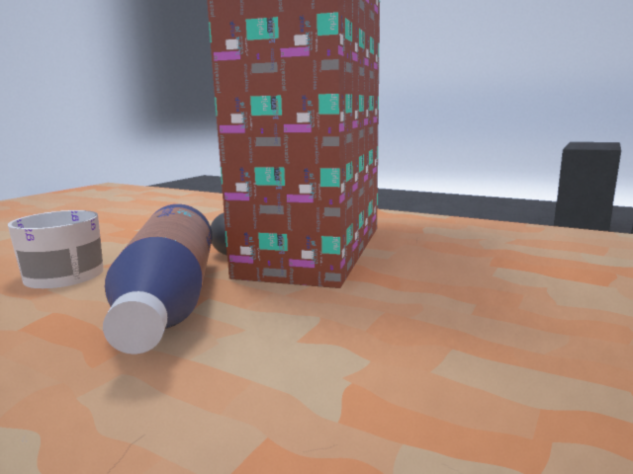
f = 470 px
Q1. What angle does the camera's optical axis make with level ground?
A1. 16 deg

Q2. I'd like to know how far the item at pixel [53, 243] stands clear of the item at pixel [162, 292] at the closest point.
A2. 0.038 m

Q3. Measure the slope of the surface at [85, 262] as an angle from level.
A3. 87 deg

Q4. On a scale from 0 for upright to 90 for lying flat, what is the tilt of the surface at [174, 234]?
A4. 66 deg

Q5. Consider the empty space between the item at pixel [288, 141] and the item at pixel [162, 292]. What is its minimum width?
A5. 0.014 m

